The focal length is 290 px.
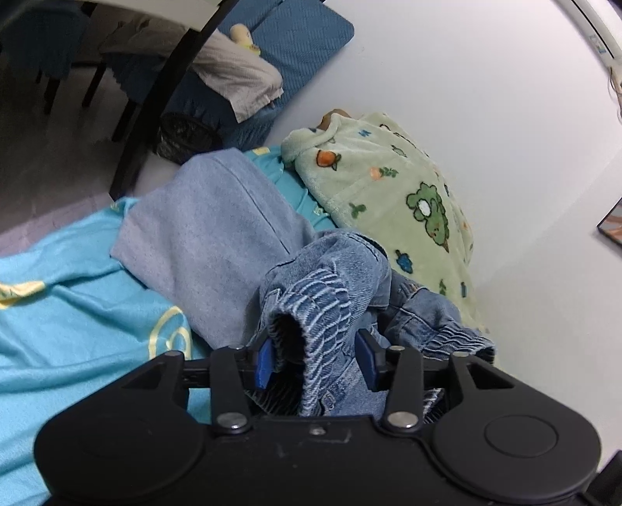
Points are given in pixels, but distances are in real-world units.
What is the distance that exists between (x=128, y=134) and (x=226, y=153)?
89.9cm

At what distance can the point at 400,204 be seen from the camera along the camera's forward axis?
64.5 cm

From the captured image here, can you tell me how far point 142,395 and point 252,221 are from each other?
0.233 metres

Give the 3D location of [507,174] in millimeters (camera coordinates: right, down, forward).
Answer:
(818, -399, 1008)

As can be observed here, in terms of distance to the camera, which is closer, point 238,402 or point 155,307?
point 238,402

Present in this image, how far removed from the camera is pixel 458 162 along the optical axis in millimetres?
1040

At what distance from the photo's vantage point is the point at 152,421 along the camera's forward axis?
0.053m

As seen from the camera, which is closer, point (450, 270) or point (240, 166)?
point (240, 166)

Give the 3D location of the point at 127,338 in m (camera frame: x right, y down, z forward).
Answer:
(-0.144, 0.053, 0.180)

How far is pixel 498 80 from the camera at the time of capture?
83.3 centimetres

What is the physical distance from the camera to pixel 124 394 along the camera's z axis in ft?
0.198

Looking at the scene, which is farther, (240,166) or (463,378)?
(240,166)

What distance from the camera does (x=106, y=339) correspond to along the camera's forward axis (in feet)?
0.545

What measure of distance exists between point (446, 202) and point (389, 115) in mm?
485

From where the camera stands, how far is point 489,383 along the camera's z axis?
0.072m

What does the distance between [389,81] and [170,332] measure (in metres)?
1.154

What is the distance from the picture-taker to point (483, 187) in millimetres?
1062

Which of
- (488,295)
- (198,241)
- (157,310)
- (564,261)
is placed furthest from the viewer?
(488,295)

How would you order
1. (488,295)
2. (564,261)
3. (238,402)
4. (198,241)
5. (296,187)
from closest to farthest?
(238,402) < (198,241) < (296,187) < (564,261) < (488,295)

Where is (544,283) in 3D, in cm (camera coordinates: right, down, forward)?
(90.5, 6.4, 89.8)

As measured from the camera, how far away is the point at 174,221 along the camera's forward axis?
231 mm

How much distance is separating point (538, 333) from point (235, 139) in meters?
1.206

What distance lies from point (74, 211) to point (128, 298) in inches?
25.02
